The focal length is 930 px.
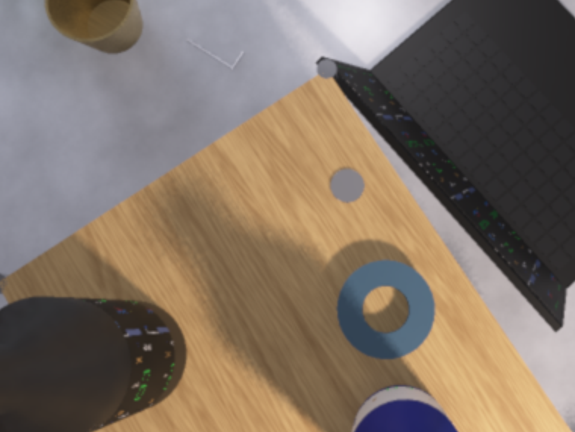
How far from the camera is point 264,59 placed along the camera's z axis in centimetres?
98.8

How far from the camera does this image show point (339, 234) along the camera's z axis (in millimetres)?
659

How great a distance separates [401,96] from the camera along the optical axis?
0.96 meters

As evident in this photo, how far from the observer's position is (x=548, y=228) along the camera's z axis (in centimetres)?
92.9

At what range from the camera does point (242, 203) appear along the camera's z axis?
0.67 meters

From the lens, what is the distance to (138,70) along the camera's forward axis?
1000mm

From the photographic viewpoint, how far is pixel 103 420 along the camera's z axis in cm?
49.8
